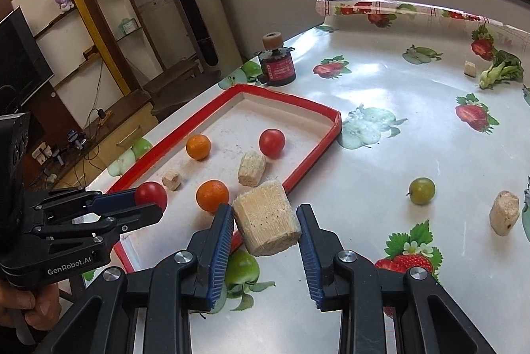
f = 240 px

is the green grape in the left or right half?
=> Right.
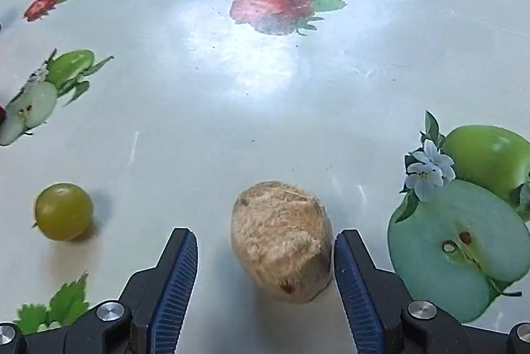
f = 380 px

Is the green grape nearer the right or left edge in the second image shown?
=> Left.
